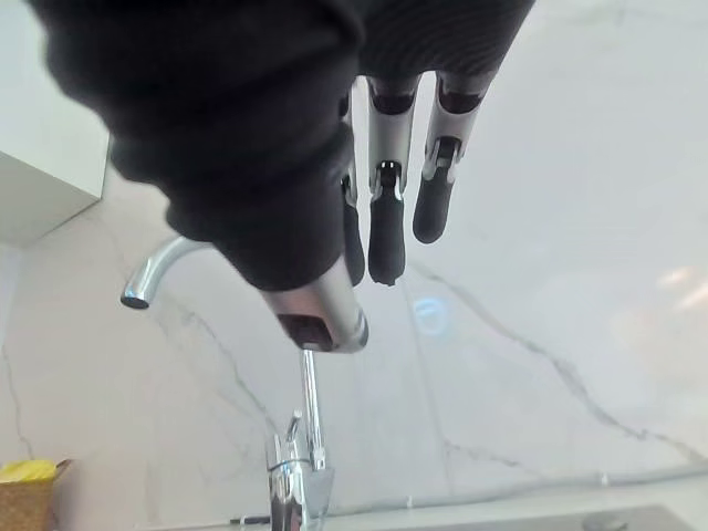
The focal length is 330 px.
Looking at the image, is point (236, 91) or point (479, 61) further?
point (479, 61)

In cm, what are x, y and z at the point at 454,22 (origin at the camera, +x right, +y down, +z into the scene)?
(1.8, -4.3, 5.6)

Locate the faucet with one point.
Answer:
(299,444)

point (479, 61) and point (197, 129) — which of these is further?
point (479, 61)

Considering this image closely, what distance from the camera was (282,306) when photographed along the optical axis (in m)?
0.062

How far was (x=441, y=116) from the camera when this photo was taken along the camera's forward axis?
0.115m

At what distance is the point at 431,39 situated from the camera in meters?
0.061

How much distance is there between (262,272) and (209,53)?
0.098ft

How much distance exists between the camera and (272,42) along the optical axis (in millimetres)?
36

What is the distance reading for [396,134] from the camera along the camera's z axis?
0.384 feet

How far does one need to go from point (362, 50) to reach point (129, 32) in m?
0.039

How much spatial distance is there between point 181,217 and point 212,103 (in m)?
0.017

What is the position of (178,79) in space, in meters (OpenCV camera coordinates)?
(-0.018, -0.021, 0.035)

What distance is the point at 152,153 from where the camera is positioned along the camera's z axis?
40mm

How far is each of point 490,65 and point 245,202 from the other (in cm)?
6.5

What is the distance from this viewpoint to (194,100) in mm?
36

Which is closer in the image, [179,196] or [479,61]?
[179,196]

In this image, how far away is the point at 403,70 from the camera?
0.067m
